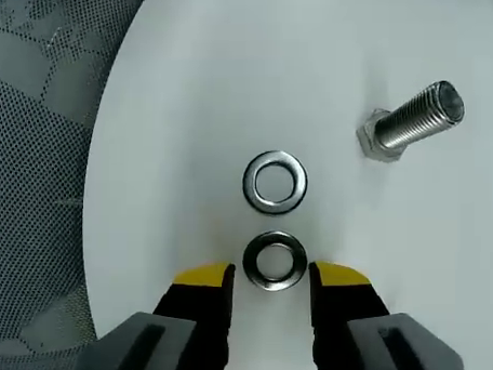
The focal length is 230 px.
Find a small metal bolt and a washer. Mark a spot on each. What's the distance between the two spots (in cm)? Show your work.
Small metal bolt: pixel (434, 111), depth: about 6.8 cm
Washer: pixel (267, 159), depth: about 12.9 cm
Difference in the image plane: about 6.5 cm
Depth difference = 12.9 - 6.8 = 6.1 cm
Straight-line distance = sqrt(difference in the image plane^2 + depth difference^2) = sqrt(6.5^2 + 6.1^2) = 8.9 cm
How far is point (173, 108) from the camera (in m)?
0.138
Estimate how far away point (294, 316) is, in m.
0.118
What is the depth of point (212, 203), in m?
0.129
